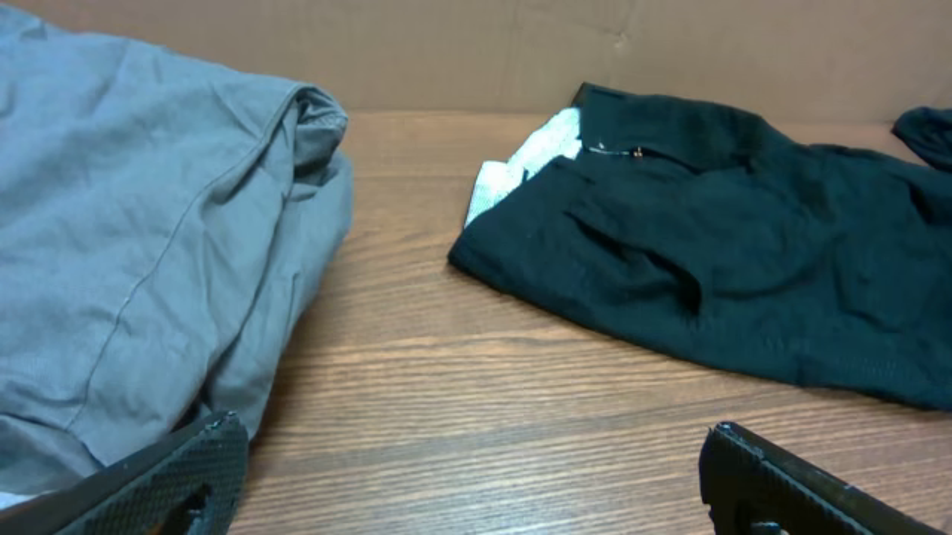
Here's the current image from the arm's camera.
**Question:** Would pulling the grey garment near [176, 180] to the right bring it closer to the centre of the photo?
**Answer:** yes

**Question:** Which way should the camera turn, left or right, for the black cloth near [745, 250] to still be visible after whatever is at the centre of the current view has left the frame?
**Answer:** right

